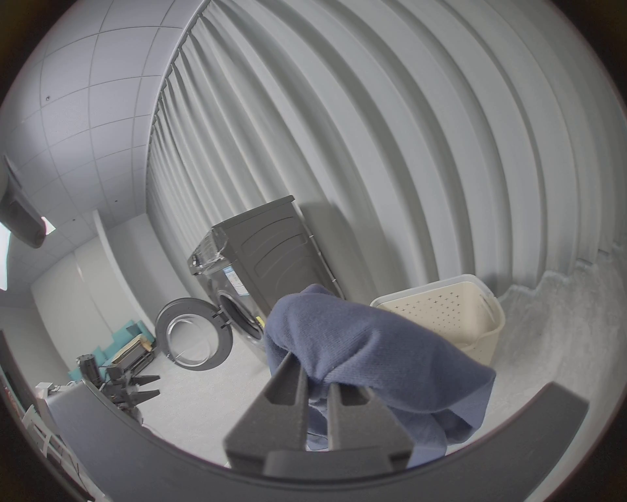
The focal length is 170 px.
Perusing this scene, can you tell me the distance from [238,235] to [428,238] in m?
0.783

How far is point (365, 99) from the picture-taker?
1.722ft

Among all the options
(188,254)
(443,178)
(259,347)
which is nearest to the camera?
(443,178)

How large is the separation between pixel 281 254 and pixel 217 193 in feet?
3.309

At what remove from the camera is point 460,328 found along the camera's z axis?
49.1 centimetres

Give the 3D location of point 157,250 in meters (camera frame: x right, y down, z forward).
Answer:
(-3.784, -0.006, 3.177)

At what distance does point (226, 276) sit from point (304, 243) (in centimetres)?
35.1

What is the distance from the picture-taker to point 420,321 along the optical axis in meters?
0.553

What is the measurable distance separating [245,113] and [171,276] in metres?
4.184

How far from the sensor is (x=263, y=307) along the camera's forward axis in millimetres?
524

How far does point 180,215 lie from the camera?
1.815 meters

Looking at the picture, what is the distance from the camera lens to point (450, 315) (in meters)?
0.497

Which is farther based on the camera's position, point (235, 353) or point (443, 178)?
point (235, 353)

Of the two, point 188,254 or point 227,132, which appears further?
point 188,254

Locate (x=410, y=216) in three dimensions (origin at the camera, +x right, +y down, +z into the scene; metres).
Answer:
(0.402, -0.140, 0.644)

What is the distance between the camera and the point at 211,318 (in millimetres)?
798

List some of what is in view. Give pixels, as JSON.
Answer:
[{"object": "blue cloth", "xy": [386, 353]}]

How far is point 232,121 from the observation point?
2.702 ft
